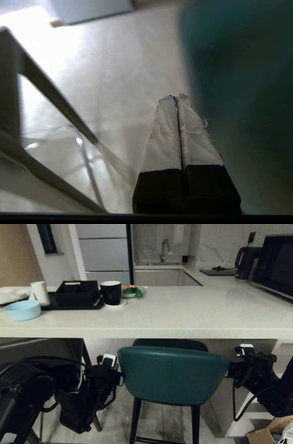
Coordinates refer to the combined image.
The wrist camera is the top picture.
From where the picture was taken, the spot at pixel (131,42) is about 1.4 m away.
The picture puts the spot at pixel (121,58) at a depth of 1.3 m.
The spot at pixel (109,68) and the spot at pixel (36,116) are 0.5 m apart.
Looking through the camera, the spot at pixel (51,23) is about 1.8 m away.
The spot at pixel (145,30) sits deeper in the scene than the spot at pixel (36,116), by 0.4 m.
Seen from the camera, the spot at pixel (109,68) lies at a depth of 1.3 m.
